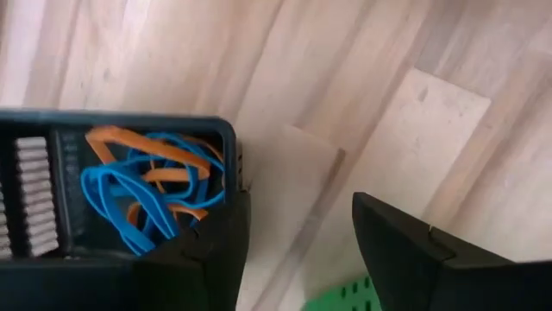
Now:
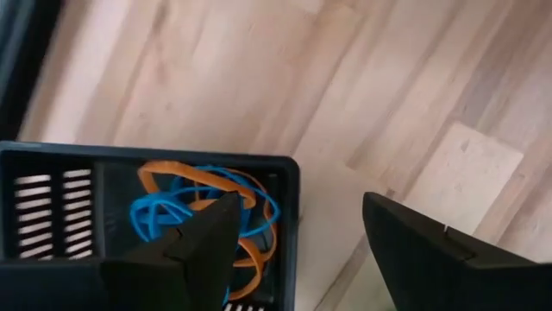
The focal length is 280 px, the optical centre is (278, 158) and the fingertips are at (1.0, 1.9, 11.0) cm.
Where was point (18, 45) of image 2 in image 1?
out of view
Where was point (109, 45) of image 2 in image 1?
[38, 6]
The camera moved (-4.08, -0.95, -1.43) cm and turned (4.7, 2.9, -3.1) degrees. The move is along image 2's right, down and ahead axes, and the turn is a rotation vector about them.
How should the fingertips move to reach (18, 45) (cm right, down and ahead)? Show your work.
In image 1: out of view, so can't triangulate
Estimated depth ≈ 18.6 cm
Right of the camera ≈ -17.5 cm
Down from the camera ≈ -7.6 cm
Offset = (right, down, depth) - fingertips = (-17.5, -7.6, 18.6) - (1.0, 1.9, 11.0) = (-18.5, -9.5, 7.6) cm
Would closing now pinch that exact spot? no
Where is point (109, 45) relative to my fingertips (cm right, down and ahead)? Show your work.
In image 1: (38, 6)
Lens distortion: small
Without the rotation = (38, 6) rotated by (-4.7, -2.9, 3.1) degrees = (32, 16)
Parallax in x = 32 - 109 = -77 px
Pixels from centre = 32 - 278 = -246 px
Depth = (focal length · move right - pixels from centre · move ahead) / parallax = (280 · (-4.08) - (-246) · (-1.43)) / (-77) = (-1142.4 - 351.78) / (-77) = -1494.18 / (-77) = 19.4 cm
Right of the camera ≈ -11.9 cm
Down from the camera ≈ -7.9 cm
Offset = (right, down, depth) - fingertips = (-11.9, -7.9, 19.4) - (1.0, 1.9, 11.0) = (-12.9, -9.8, 8.4) cm
Would closing now pinch that exact spot? no
